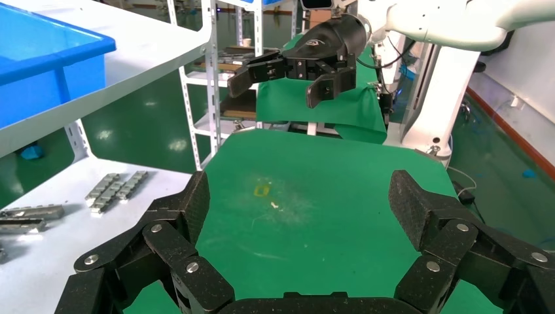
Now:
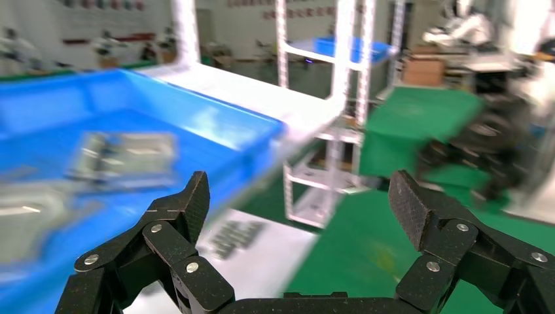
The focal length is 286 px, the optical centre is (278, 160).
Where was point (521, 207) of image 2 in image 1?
[400, 141]
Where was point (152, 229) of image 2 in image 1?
on the gripper
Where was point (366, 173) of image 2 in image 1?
[266, 120]
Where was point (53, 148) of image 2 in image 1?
out of view
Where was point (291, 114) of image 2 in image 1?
[152, 44]
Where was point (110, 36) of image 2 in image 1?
out of view
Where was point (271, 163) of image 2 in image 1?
[103, 87]
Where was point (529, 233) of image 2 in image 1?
[384, 154]
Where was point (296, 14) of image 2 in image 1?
out of view
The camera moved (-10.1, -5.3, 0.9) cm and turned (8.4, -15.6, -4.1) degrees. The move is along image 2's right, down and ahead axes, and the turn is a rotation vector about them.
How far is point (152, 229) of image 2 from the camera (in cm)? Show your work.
Same point in image 1: it moves with the camera, so can't triangulate
Estimated depth ~ 10.5 cm
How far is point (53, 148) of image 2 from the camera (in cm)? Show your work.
Same point in image 1: out of view, so can't triangulate
Estimated depth ~ 38.9 cm
